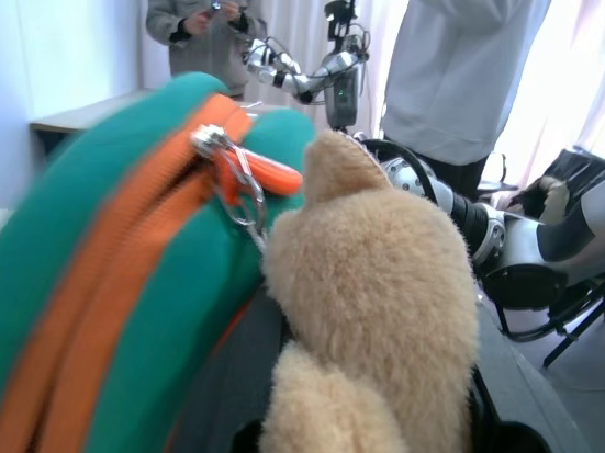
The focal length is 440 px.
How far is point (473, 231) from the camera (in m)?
0.333
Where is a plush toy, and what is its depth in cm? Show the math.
Location: (367, 328)
Opposite edges: (291, 328), (477, 332)
Apparent size = √((477 − 291)² + (332 − 328)²) = 186 px
Physical size ≈ 2.8 cm
Distance = focal length × physical size / apparent size = 440 × 2.8 / 186 = 6.6 cm
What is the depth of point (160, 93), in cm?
10.7
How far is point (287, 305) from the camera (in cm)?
7.1
